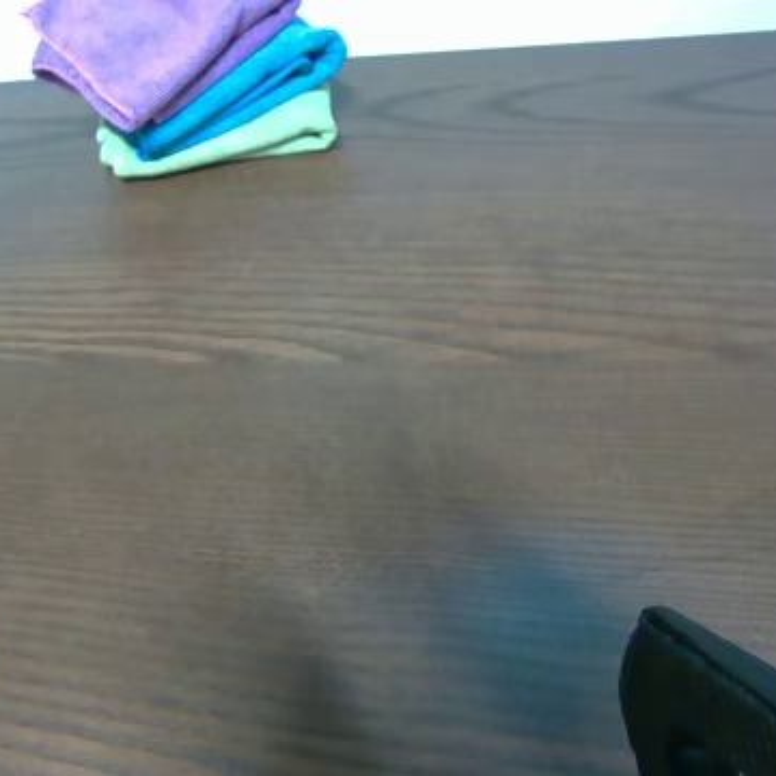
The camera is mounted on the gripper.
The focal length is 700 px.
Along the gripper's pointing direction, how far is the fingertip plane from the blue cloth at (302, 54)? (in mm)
420 mm
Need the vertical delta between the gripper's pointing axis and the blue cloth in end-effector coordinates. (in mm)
68 mm up
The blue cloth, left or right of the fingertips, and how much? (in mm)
4 mm to the right
